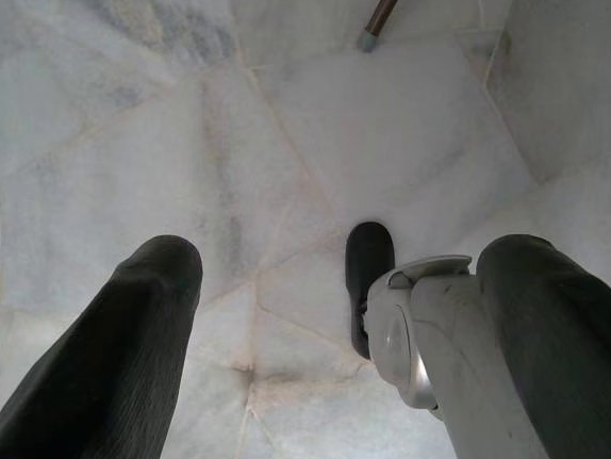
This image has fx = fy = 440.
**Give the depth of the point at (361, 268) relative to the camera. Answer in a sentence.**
The camera sees the point at (361, 268) at a depth of 575 millimetres.

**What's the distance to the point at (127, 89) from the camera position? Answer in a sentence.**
From where the picture was taken, the point at (127, 89) is about 620 millimetres away.

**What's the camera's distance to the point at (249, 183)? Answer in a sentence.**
The point at (249, 183) appears at a camera distance of 613 millimetres.

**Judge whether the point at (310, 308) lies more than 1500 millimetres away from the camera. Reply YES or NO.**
NO

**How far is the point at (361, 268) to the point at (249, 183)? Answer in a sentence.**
The actual distance between the point at (361, 268) and the point at (249, 183) is close to 198 millimetres.

